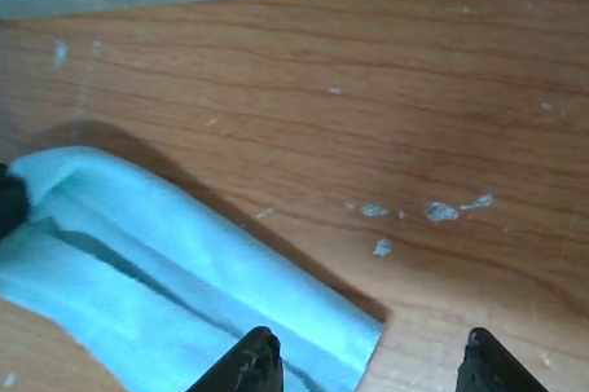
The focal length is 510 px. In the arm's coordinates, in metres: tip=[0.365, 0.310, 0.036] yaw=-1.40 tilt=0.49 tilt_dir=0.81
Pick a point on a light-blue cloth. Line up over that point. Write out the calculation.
Light-blue cloth: at (157, 283)
Spot straight below the gripper: (403, 302)
Offset right in the image ≈ -0.067 m
Offset up in the image ≈ -0.001 m
Image right, in the arm's axes = (cos(yaw), sin(yaw)) = (cos(-1.40), sin(-1.40)) = (0.170, -0.985)
Image up, in the arm's axes = (-sin(yaw), cos(yaw)) = (0.985, 0.170)
Move = offset right × image right + offset up × image up = -0.067 × (0.170, -0.985) + (-0.001) × (0.985, 0.170) = (-0.012, 0.066) m
New position = tip + move = (0.365, 0.310) + (-0.012, 0.066) = (0.353, 0.376) m
Length of the move = √((-0.012)² + 0.066²) = 0.067 m
Lined up before moving (within 0.02 m)? 0.067 ≥ 0.02, so no
